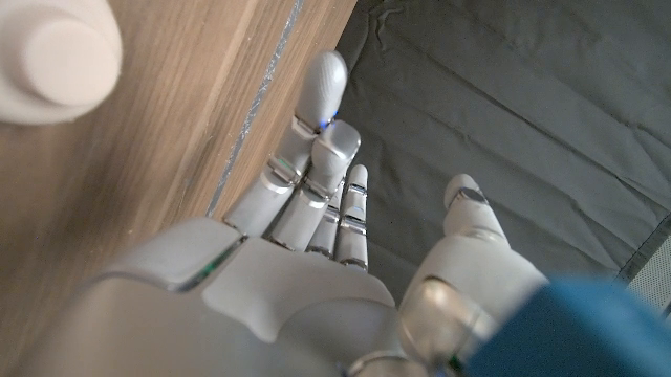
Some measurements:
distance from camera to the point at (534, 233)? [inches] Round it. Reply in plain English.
Looks like 22 in.
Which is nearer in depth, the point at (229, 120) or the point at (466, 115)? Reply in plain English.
Should be the point at (229, 120).
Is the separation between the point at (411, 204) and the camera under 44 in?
yes
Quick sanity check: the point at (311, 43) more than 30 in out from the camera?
no
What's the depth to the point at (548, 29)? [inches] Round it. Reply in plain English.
Around 19 in.
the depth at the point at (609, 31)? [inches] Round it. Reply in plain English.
It's about 19 in away.
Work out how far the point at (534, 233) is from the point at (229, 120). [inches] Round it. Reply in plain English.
That's roughly 26 in.
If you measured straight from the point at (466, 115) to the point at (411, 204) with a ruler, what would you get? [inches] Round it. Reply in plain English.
Around 9 in, point to point.
